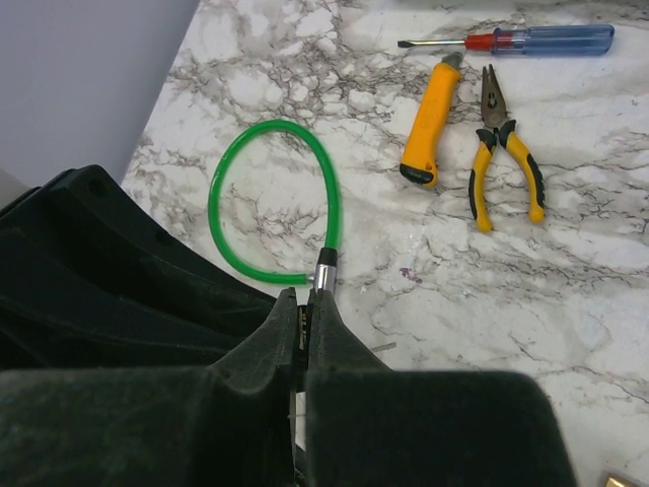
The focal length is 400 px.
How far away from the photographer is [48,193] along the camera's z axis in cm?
14.9

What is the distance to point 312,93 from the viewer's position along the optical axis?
1.602 feet

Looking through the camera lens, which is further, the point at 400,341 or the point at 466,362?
the point at 400,341

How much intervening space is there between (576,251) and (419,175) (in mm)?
146

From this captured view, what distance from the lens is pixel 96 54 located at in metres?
0.61

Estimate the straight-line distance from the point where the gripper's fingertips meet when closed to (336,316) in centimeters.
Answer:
3.6

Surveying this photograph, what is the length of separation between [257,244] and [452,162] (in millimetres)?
244

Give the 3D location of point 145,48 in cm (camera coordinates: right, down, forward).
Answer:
(-30.6, -33.3, 66.2)

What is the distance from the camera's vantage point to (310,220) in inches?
17.85

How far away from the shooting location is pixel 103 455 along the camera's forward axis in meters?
0.03

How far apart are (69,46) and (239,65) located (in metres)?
0.26

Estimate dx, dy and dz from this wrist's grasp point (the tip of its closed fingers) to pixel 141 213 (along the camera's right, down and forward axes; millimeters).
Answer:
(-74, -34, 20)

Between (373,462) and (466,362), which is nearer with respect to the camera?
(373,462)

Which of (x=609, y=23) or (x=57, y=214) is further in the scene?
(x=609, y=23)

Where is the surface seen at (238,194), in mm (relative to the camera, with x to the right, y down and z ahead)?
(-116, -68, 517)

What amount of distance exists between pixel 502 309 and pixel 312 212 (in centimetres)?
22.3

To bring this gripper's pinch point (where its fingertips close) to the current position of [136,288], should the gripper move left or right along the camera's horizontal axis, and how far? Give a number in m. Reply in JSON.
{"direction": "left", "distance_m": 0.075}

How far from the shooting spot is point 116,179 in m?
0.70

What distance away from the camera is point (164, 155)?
2.017 ft

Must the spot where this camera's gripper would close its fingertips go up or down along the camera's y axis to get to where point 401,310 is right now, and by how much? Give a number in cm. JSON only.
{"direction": "down", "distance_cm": 4.2}

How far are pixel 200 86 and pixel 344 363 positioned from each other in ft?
2.04

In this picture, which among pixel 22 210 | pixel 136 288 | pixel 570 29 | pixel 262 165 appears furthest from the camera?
pixel 262 165

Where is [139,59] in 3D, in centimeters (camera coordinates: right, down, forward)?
(-31.6, -31.4, 66.1)

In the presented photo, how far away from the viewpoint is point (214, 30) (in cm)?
61.5

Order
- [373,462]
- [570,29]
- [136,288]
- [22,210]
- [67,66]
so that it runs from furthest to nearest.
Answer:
1. [67,66]
2. [570,29]
3. [136,288]
4. [22,210]
5. [373,462]

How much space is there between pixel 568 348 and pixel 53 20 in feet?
2.44

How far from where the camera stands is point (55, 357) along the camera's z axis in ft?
0.44
